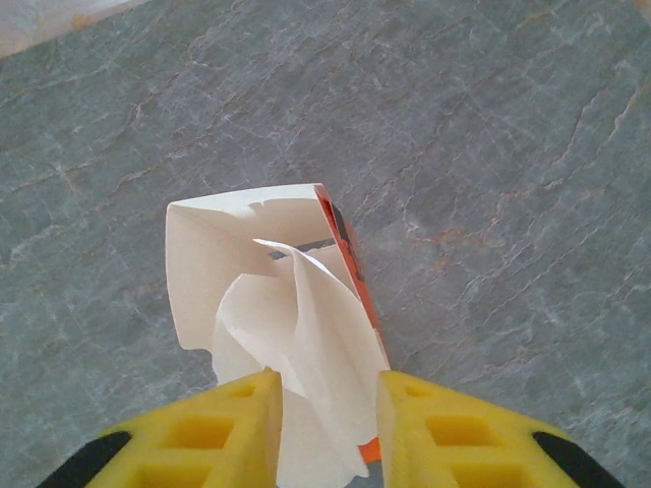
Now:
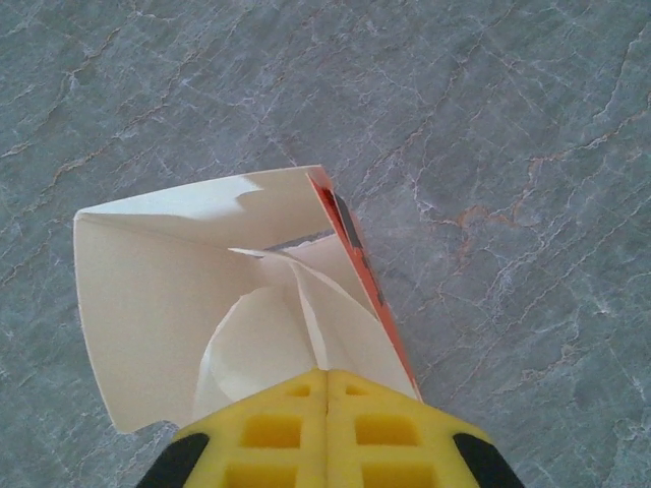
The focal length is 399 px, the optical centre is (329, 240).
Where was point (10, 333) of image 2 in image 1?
[72, 306]
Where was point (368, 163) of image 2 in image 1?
[368, 189]
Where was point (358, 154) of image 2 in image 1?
[360, 181]
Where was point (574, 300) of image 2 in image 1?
[529, 310]
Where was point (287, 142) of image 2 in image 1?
[304, 169]
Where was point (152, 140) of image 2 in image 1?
[196, 161]
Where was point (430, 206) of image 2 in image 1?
[416, 227]
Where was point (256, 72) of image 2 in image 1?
[283, 113]
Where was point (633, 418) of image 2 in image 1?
[573, 410]
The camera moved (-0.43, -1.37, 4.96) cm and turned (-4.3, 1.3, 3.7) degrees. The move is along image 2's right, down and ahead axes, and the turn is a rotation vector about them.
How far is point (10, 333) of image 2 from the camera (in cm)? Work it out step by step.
In image 1: (72, 306)
Lens distortion: small
With the camera's turn undone = (72, 306) rotated by (4.3, -1.3, -3.7) degrees = (66, 293)
Disparity in x = 66 - 10 = 56 px
Pixels from centre = 66 - 329 = -263 px
Depth = (focal length * move right - pixels from centre * move ahead) / disparity = (399 * (-0.43) - (-263) * 4.96) / 56 = (-171.57 - (-1304.48)) / 56 = 1132.91 / 56 = 20.2 cm
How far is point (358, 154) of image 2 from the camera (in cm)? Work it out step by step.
In image 1: (360, 181)
Lens distortion: small
With the camera's turn undone = (360, 181) rotated by (4.3, -1.3, -3.7) degrees = (346, 149)
Disparity in x = 346 - 358 = -12 px
Pixels from centre = 346 - 329 = 17 px
Depth = (focal length * move right - pixels from centre * move ahead) / disparity = (399 * (-0.43) - 17 * 4.96) / (-12) = (-171.57 - 84.32) / (-12) = -255.89 / (-12) = 21.3 cm
